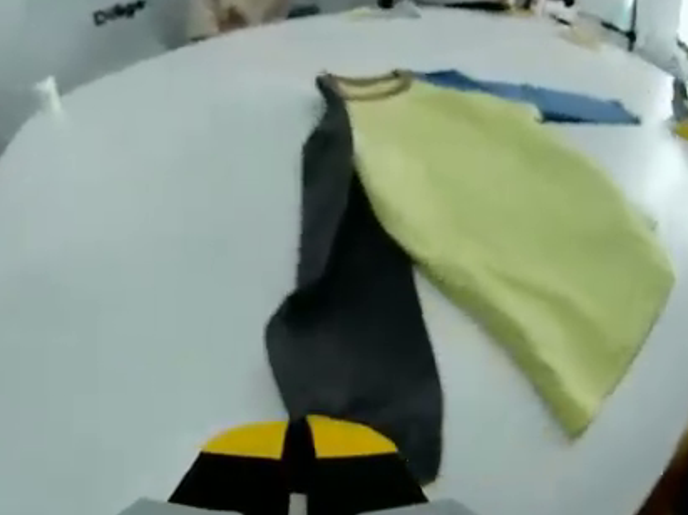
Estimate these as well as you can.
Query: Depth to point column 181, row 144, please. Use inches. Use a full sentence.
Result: The distance between the lens and point column 181, row 144 is 14.8in.
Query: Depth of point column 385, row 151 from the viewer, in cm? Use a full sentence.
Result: From where the picture was taken, point column 385, row 151 is about 33.1cm away.
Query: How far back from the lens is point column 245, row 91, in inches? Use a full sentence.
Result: Point column 245, row 91 has a depth from the camera of 19.0in.
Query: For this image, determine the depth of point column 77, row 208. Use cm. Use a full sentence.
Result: The camera sees point column 77, row 208 at a depth of 30.6cm.
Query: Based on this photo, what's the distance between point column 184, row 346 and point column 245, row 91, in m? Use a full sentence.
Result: Point column 184, row 346 and point column 245, row 91 sit about 0.421m from each other.
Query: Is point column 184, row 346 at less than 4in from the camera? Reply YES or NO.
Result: NO
